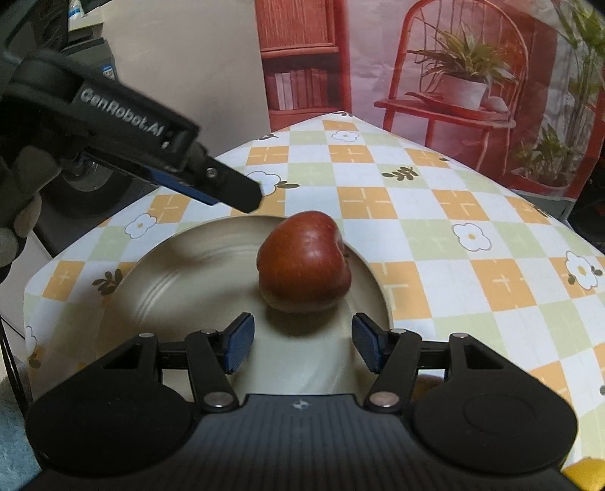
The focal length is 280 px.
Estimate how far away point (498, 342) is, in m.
0.160
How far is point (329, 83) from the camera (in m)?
0.598
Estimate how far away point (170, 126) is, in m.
0.086
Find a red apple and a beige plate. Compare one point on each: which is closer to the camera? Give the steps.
Red apple: at (301, 260), depth ≈ 15.2 cm
Beige plate: at (198, 280), depth ≈ 20.8 cm
Compare the depths: 15.2 < 20.8
Answer: red apple
